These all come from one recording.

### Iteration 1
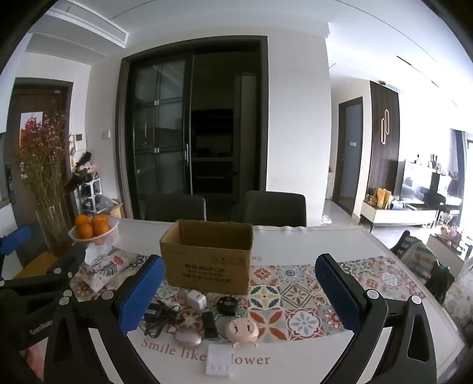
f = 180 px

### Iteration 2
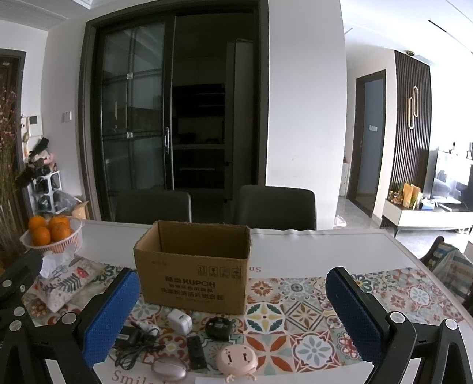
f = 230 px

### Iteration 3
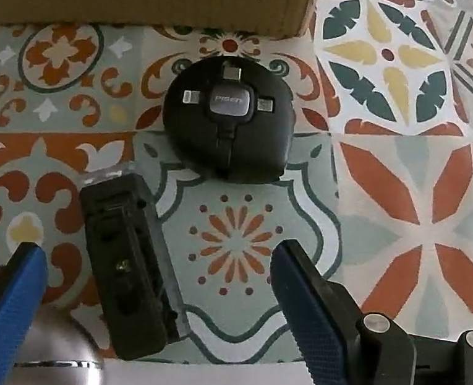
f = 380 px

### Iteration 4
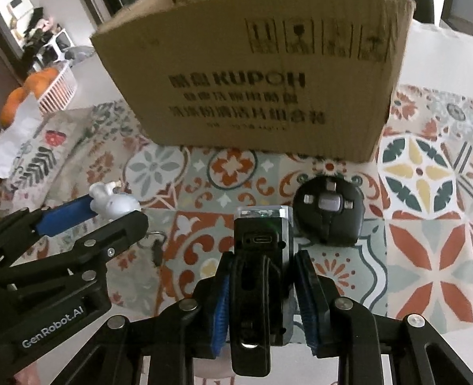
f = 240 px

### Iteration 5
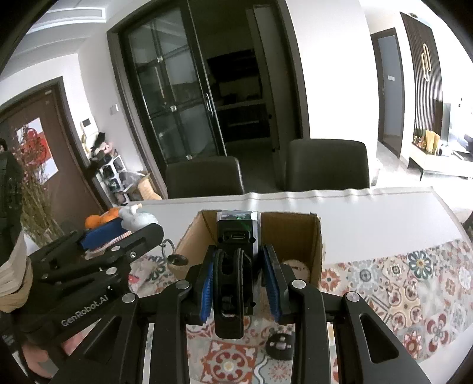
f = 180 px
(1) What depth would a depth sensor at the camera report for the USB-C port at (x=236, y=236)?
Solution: Looking through the camera, the USB-C port at (x=236, y=236) is about 0.112 metres away.
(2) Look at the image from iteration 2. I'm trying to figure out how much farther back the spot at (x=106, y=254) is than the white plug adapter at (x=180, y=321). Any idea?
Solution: The camera's distance to the spot at (x=106, y=254) is greater than its distance to the white plug adapter at (x=180, y=321) by 0.263 metres.
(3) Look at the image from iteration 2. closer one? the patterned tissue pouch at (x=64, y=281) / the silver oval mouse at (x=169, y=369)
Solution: The nearer to the camera, of the patterned tissue pouch at (x=64, y=281) and the silver oval mouse at (x=169, y=369), is the silver oval mouse.
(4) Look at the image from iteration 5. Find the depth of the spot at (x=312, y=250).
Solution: The depth of the spot at (x=312, y=250) is 0.337 metres.
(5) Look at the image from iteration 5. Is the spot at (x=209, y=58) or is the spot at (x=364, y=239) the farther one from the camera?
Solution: Comparing how far the spot at (x=209, y=58) and the spot at (x=364, y=239) are from the camera, the farther is the spot at (x=209, y=58).
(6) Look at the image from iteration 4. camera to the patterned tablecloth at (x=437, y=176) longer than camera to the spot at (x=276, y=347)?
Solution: yes
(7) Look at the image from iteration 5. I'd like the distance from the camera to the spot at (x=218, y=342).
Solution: The distance between the camera and the spot at (x=218, y=342) comes out to 0.275 metres.
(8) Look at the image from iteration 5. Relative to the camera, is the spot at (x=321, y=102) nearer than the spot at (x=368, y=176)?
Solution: no
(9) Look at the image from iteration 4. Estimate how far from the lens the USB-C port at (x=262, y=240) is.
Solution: The estimated depth of the USB-C port at (x=262, y=240) from the camera is 0.108 metres.
